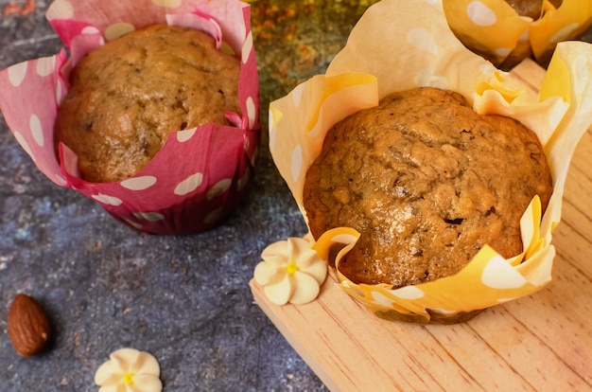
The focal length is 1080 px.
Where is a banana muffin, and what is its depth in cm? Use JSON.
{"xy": [425, 186], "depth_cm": 29.3}
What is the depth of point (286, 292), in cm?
32.2
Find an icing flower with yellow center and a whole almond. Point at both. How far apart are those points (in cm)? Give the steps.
Icing flower with yellow center: pixel (290, 272), depth ≈ 32.9 cm
Whole almond: pixel (27, 326), depth ≈ 35.1 cm
Difference across the image ≈ 8.8 cm
Depth difference = 35.1 − 32.9 = 2.2 cm
Straight-line distance = √(difference across the image² + depth difference²) = √(8.8² + 2.2²) = 9.1 cm
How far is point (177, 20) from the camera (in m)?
0.36
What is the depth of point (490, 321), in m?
0.31
